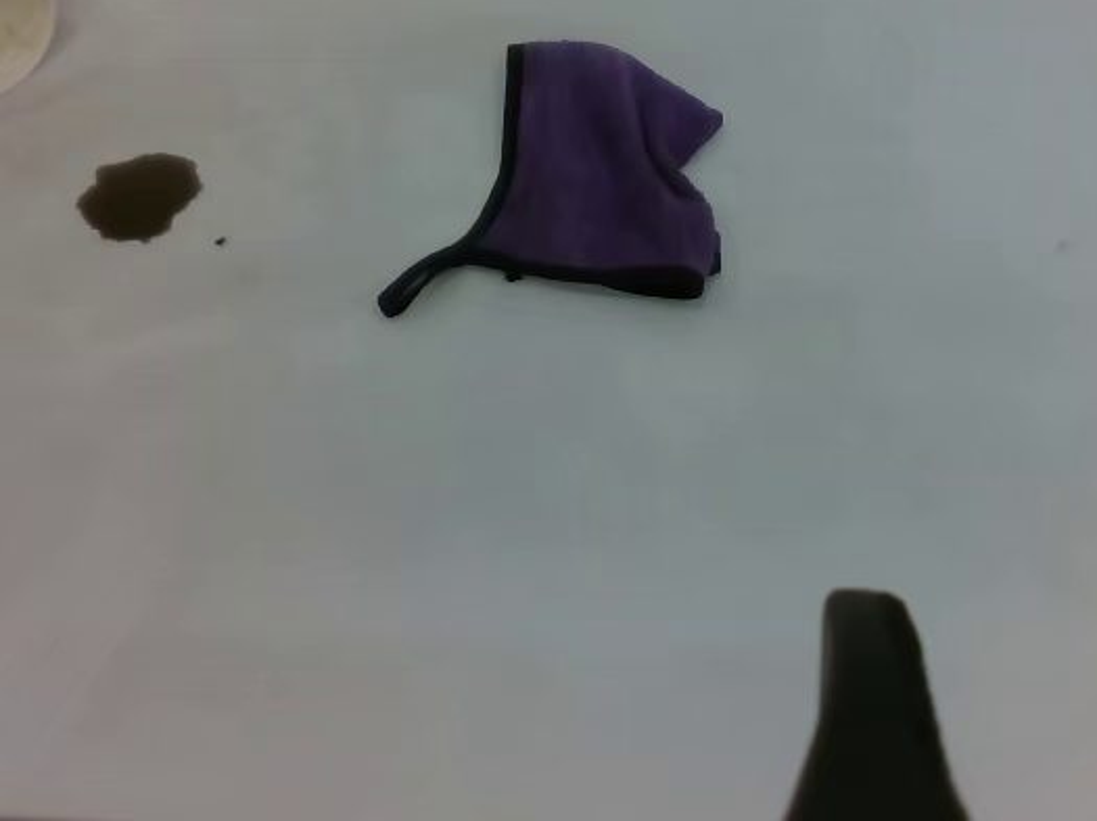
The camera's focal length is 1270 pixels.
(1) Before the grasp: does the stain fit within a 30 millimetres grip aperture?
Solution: No
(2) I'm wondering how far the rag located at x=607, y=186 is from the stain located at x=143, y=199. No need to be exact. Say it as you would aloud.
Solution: Two hundred eleven millimetres
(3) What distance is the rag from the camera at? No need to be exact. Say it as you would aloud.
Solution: Five hundred seventy-nine millimetres
